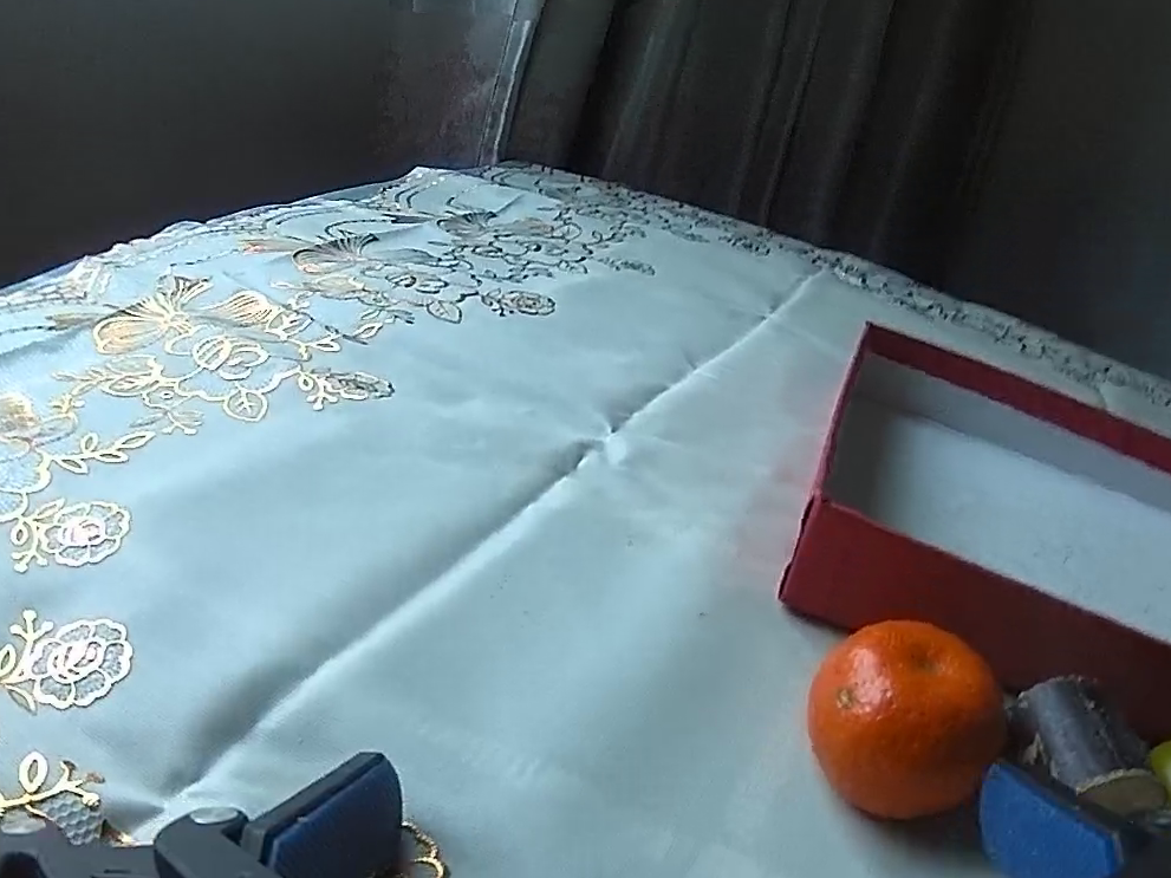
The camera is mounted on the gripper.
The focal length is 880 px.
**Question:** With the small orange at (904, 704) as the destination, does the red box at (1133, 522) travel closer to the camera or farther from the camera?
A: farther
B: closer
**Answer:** B

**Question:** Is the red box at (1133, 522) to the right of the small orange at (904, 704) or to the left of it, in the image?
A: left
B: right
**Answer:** B

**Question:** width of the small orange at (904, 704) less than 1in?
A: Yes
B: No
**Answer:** B

